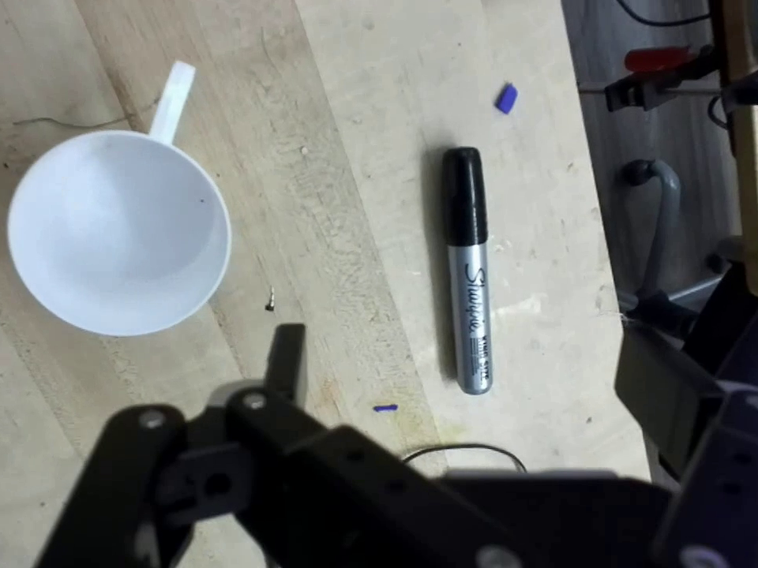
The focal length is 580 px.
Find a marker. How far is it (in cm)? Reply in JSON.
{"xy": [463, 162], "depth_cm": 29.4}
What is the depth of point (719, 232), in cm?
144.6
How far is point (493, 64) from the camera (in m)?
0.303
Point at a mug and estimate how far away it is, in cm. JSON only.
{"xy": [118, 215], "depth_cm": 26.9}
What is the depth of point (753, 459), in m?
0.091
